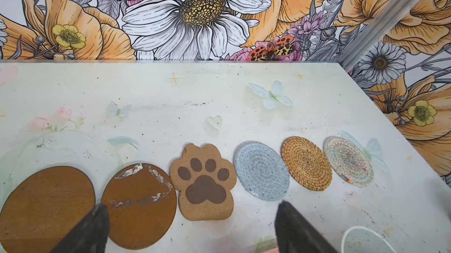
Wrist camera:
Operator: Do we move right or left to line up with the paw coaster located at [202, 174]?
Robot: right
Operator: camera to the scuffed brown disc located at [49, 202] distance pls
In cm, please. A rough figure will do.
Robot: approximately 29 centimetres
Operator: Align with the pale woven coaster located at [308, 165]: left or right?
Robot: right
Operator: please estimate depth for the paw coaster located at [202, 174]
In cm, please. A rough figure will do.
Robot: approximately 37 centimetres
Operator: Relative to my fingertips, how far to the side is the scuffed brown disc located at [49, 202]? In cm, please. A rough figure will do.
Robot: left by 20 centimetres
